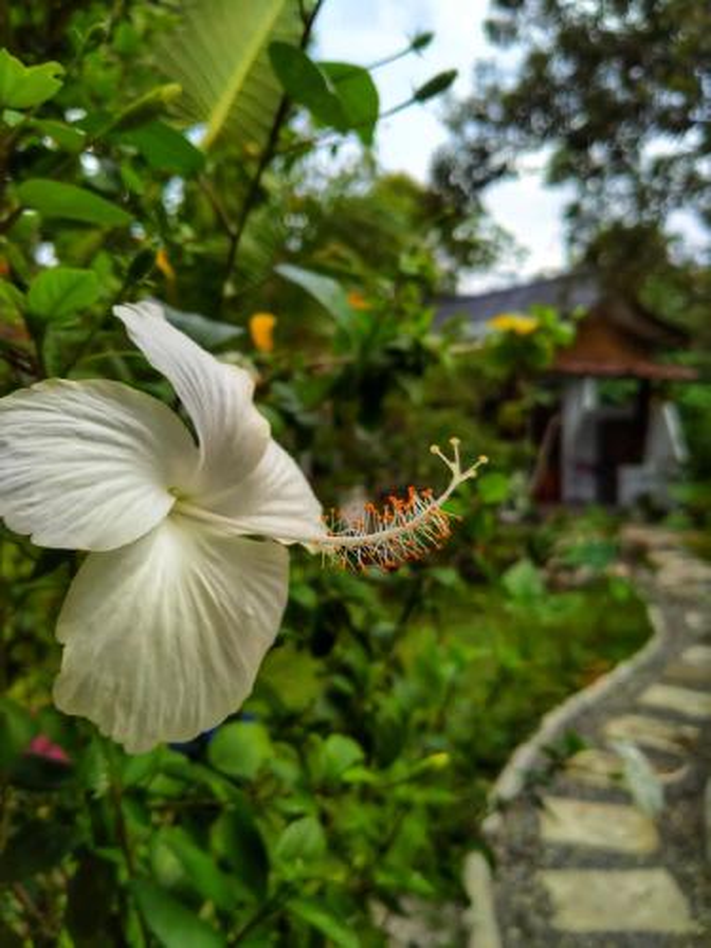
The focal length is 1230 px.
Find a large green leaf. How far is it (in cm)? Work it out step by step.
Location: (71, 203)
Opposite edges: (18, 188), (131, 218)
Size in the image = √((131 − 18)² + (218 − 188)²) = 117 px
Real size ≈ 5.2 cm
Depth = focal length × real size ÷ size in the image = 1230 × 5.2 ÷ 117 = 54.7 cm
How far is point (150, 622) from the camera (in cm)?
46.0
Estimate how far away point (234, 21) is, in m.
0.654
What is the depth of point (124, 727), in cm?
45.4
